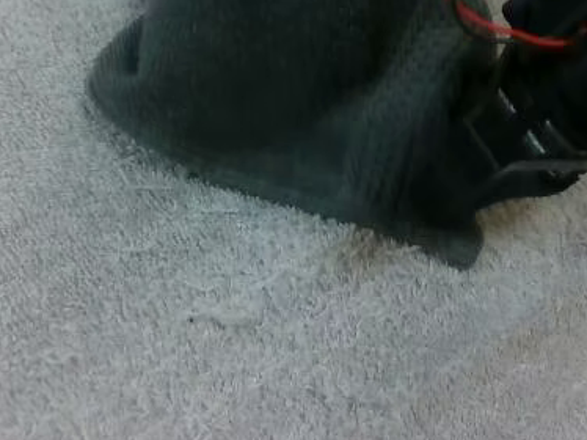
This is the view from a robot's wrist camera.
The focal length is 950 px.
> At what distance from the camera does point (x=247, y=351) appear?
Roughly 353 mm.
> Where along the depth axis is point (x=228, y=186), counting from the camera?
It's roughly 384 mm from the lens.
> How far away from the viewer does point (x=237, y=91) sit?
Estimated at 369 mm.
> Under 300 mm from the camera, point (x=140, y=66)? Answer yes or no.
No.
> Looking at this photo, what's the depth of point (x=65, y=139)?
375 mm, roughly.
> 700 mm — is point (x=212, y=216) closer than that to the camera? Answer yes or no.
Yes.
